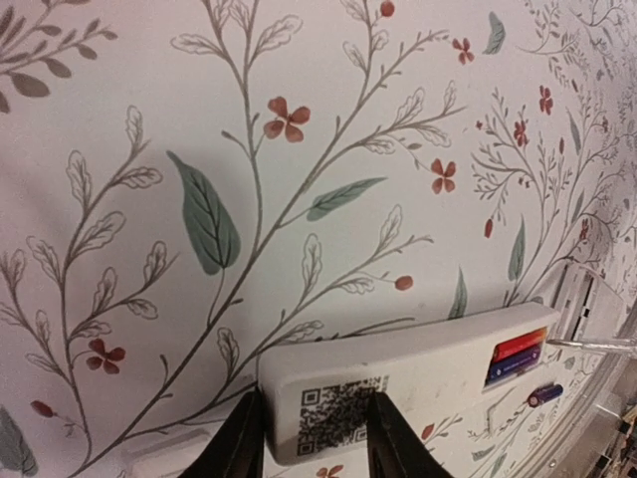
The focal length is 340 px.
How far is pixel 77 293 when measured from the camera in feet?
0.250

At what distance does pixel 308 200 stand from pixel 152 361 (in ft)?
0.219

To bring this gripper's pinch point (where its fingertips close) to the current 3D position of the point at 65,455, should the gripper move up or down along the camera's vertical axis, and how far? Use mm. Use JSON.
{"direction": "down", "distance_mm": 24}

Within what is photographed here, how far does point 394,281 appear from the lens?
0.116 meters

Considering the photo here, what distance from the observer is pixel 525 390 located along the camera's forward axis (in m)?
0.177

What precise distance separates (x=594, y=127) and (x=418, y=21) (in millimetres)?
170

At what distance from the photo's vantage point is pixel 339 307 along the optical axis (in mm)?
109

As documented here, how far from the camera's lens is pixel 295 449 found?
0.086 m

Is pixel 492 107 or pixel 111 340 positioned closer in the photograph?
pixel 111 340

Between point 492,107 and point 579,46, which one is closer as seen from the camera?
point 492,107

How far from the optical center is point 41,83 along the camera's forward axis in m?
0.064

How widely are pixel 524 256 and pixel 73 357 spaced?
190 mm

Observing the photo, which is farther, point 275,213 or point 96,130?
point 275,213

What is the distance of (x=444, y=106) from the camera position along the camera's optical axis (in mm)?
114

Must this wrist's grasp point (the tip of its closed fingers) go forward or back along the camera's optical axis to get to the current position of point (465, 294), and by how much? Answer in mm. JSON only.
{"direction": "forward", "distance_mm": 39}

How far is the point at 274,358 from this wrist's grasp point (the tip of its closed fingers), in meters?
0.020

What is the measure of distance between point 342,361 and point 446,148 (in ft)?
0.273

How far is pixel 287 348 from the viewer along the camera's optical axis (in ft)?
0.328

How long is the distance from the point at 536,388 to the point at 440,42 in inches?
8.76

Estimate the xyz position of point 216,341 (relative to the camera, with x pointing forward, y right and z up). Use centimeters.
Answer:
(9.4, -2.9, -3.2)

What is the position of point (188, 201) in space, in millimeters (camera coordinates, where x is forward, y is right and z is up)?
(86, -34, 9)

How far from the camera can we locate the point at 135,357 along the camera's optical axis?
0.279 feet

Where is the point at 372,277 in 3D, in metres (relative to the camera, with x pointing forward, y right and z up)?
(0.112, 0.019, -0.014)

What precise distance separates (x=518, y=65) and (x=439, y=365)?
140mm

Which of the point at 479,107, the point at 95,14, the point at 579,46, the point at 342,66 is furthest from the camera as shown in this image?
the point at 579,46

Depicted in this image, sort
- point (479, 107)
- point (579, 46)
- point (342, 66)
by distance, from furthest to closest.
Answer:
point (579, 46)
point (479, 107)
point (342, 66)

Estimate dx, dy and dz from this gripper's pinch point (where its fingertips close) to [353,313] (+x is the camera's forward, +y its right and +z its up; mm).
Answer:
(18, 13, 25)
